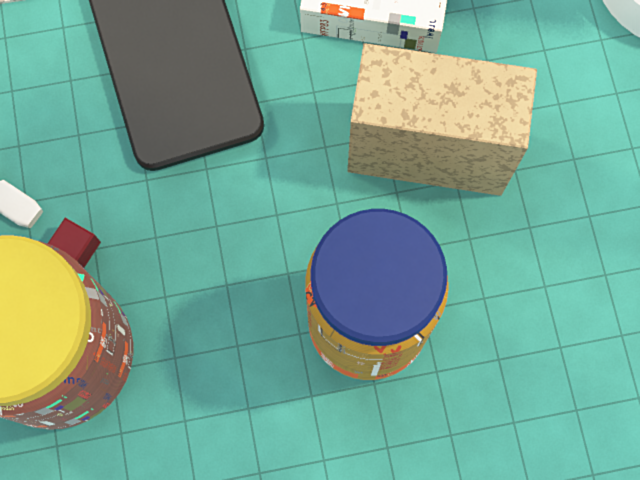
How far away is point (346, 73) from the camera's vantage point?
1.892 ft

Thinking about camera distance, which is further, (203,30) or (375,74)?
(203,30)

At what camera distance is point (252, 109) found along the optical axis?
0.560 metres

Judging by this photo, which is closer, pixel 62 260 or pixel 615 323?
pixel 62 260

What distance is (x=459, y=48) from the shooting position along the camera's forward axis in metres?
0.580

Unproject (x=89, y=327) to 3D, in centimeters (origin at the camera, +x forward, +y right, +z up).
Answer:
(44.6, -10.0, -3.8)

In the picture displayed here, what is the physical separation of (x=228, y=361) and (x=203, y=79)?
0.154m

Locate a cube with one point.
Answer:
(75,241)

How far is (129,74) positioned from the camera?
56.5 cm

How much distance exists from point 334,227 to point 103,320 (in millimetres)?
113

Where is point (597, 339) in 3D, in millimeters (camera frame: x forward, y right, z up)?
(538, 145, -52)

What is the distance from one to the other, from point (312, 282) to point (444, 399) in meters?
0.136

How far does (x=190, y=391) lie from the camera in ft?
1.744

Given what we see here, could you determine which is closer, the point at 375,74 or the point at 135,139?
the point at 375,74

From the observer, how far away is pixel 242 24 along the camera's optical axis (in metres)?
0.584

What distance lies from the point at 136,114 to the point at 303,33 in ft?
0.345

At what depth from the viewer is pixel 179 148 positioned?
1.818ft

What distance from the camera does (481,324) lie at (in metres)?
0.540
